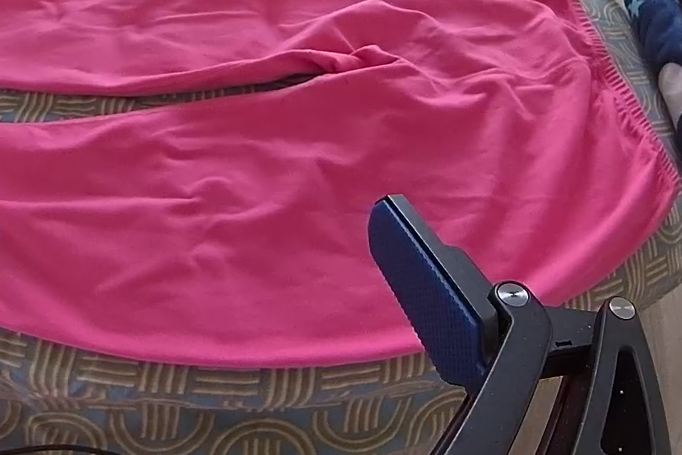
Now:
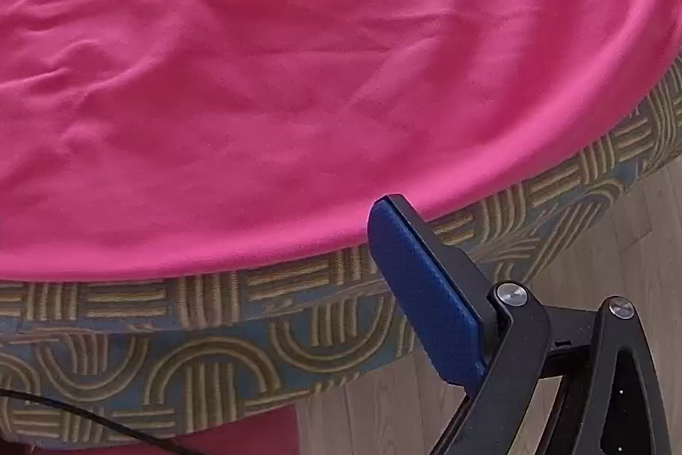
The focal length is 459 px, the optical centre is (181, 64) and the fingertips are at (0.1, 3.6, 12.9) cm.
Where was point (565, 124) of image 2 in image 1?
[557, 283]
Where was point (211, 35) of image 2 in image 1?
[321, 193]
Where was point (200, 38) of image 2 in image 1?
[313, 194]
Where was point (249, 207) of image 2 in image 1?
[333, 323]
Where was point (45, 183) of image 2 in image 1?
[174, 287]
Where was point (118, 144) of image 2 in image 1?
[238, 265]
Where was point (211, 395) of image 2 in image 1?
out of view
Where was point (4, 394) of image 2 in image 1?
[69, 449]
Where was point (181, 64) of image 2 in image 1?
[296, 213]
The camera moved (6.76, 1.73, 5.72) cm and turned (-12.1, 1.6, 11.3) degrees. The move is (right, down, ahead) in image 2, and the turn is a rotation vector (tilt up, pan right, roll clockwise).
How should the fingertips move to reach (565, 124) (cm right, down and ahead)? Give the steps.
Same point in image 1: (557, 283)
Lens distortion: too large to triangulate
Estimated depth ≈ 14.4 cm
Right of the camera ≈ 16.5 cm
Down from the camera ≈ 2.6 cm
Offset = (right, down, depth) - fingertips = (16.5, 2.6, 14.4) - (0.1, 3.6, 12.9) = (16.4, -1.0, 1.5) cm
If I closed now, would that point be between the fingertips? no
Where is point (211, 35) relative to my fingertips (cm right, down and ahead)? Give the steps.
Same point in image 1: (321, 193)
Lens distortion: too large to triangulate
Estimated depth ≈ 20.0 cm
Right of the camera = (x - centre x) × depth / focal length = (211 - 181) × 20.0 / 459 = 1.3 cm
Down from the camera = (y - centre y) × depth / focal length = (35 - 64) × 20.0 / 459 = -1.3 cm
Offset = (right, down, depth) - fingertips = (1.3, -1.3, 20.0) - (0.1, 3.6, 12.9) = (1.2, -4.9, 7.1) cm
If I closed now, would that point be between the fingertips? no
